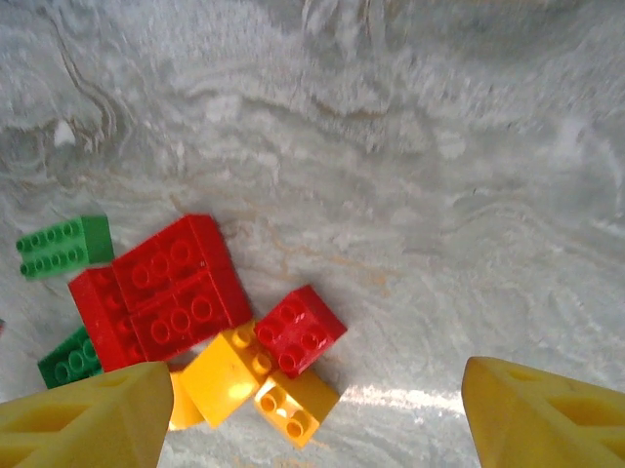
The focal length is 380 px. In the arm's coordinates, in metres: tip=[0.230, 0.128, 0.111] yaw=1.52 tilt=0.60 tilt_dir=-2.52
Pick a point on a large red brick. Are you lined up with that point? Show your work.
Large red brick: at (170, 285)
Spot straight below the gripper: (396, 310)
Error right in the picture ≈ -0.119 m
Error up in the picture ≈ 0.011 m
Picture right, in the arm's axes = (cos(yaw), sin(yaw)) = (cos(1.52), sin(1.52)) = (0.051, 0.999)
Picture up, in the arm's axes = (-sin(yaw), cos(yaw)) = (-0.999, 0.051)
Move = error right × picture right + error up × picture up = -0.119 × (0.051, 0.999) + 0.011 × (-0.999, 0.051) = (-0.017, -0.118) m
Goal = tip + move = (0.230, 0.128) + (-0.017, -0.118) = (0.213, 0.010) m
Length of the move = √((-0.017)² + (-0.118)²) = 0.119 m
Lined up (within 0.02 m)? 0.119 ≥ 0.02, so no
